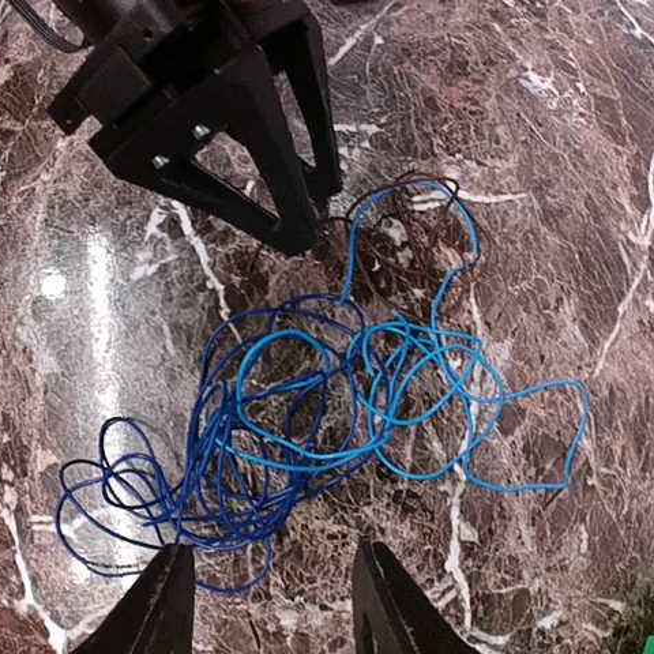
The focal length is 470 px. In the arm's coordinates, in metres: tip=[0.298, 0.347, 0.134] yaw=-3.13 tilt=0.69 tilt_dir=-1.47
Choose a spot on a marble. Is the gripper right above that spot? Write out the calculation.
Marble: at (68, 293)
Going straight down, the gripper lands at: (293, 499)
Gap right in the image ≈ -0.125 m
Gap up in the image ≈ 0.105 m
Image right, in the arm's axes = (cos(yaw), sin(yaw)) = (cos(-3.13), sin(-3.13)) = (-1.000, -0.012)
Image up, in the arm's axes = (-sin(yaw), cos(yaw)) = (0.012, -1.000)
Move = gap right * image right + gap up * image up = -0.125 * (-1.000, -0.012) + 0.105 * (0.012, -1.000) = (0.126, -0.103) m
New position = tip + move = (0.298, 0.347) + (0.126, -0.103) = (0.424, 0.244) m
Length of the move = sqrt(0.126^2 + (-0.103)^2) = 0.163 m
Lined up (within 0.02 m)? 0.163 >= 0.02, so no
